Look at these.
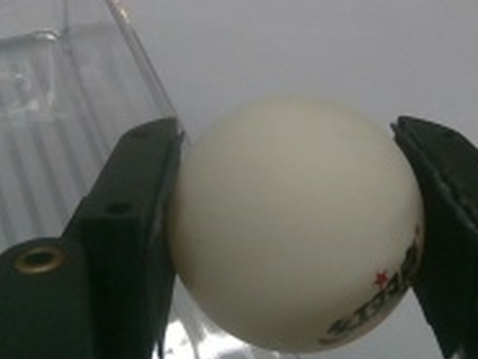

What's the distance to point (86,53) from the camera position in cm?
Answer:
26 centimetres.
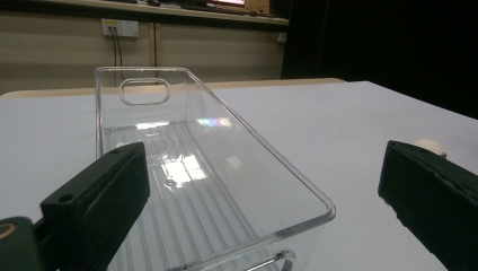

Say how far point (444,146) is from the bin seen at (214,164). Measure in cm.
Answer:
36 centimetres.
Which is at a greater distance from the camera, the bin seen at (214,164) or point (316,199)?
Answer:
The bin seen at (214,164).
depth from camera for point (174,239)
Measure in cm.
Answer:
18 centimetres.
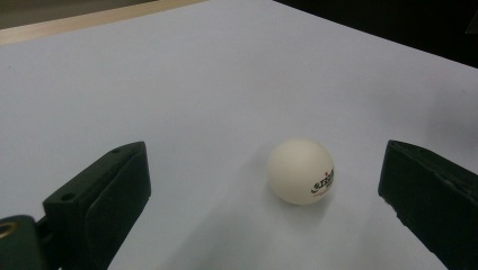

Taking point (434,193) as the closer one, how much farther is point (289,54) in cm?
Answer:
24 centimetres.
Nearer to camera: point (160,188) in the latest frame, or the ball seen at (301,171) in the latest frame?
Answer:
The ball seen at (301,171) in the latest frame.
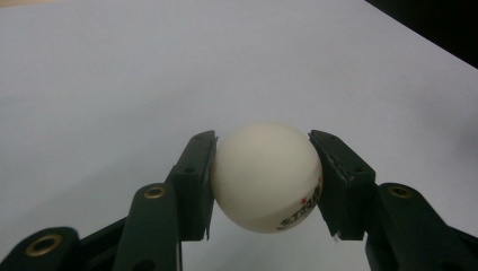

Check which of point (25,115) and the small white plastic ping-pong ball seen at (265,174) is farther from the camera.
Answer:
Point (25,115).
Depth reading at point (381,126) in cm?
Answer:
26 centimetres.
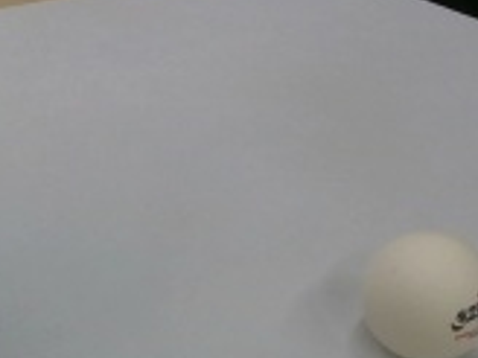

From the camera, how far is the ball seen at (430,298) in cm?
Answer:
18 centimetres.
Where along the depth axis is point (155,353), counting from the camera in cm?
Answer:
19 centimetres.
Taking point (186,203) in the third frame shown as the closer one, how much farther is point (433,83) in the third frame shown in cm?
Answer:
14 centimetres.
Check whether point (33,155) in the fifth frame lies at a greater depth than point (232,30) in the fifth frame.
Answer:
No.
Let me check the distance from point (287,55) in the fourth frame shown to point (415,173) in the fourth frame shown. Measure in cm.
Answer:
18 centimetres.
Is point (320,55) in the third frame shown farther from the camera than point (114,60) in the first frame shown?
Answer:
Yes.
